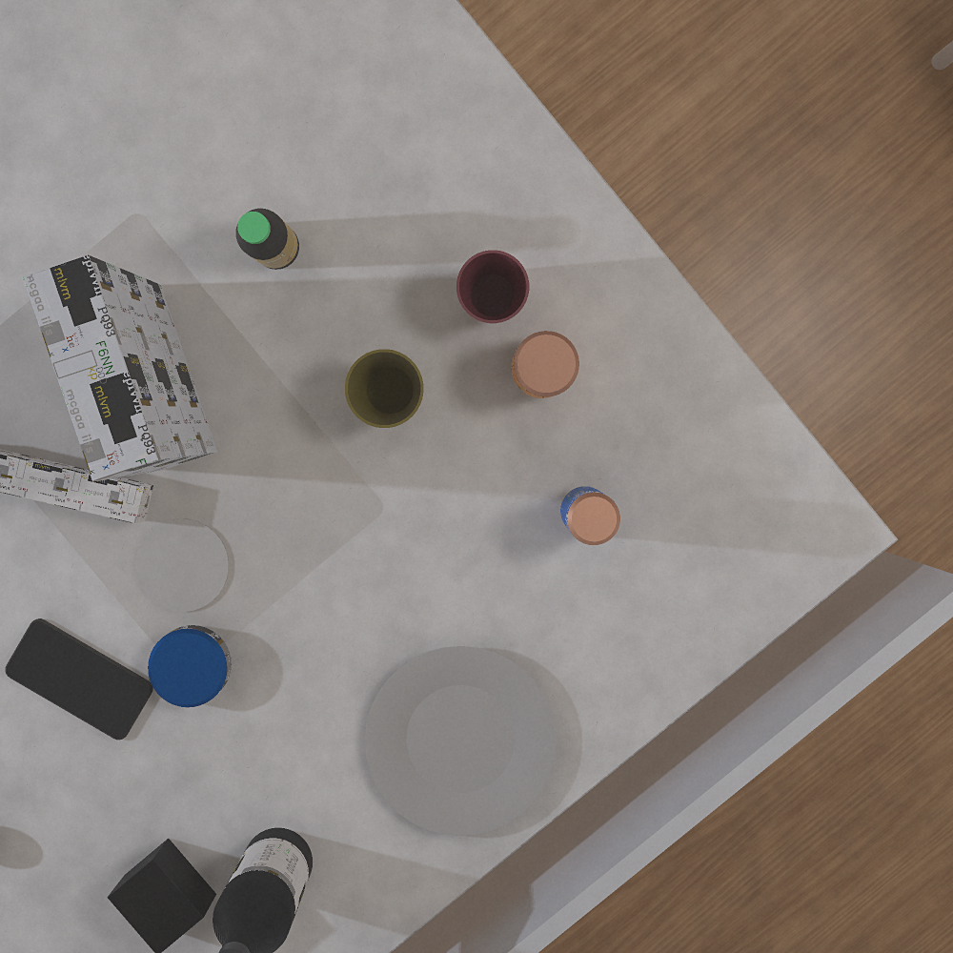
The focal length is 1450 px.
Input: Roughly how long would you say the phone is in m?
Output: I make the phone about 0.15 m.
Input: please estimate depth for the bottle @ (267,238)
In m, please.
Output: It's about 1.43 m away.
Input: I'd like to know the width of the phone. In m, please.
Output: I'd put it at 0.07 m.
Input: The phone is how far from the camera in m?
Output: It's 1.58 m away.
